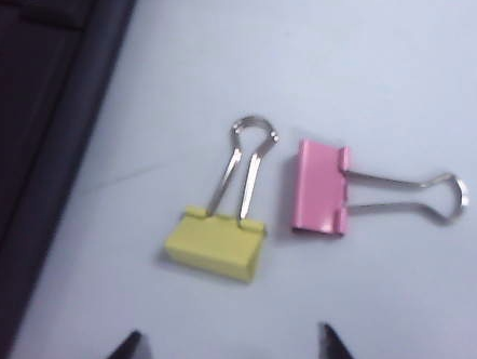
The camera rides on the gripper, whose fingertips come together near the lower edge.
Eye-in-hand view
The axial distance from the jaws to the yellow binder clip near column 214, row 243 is 1.6 inches.
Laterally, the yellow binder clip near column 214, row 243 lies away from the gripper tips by 0.4 inches to the left.
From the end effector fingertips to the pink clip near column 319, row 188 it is 2.1 inches.
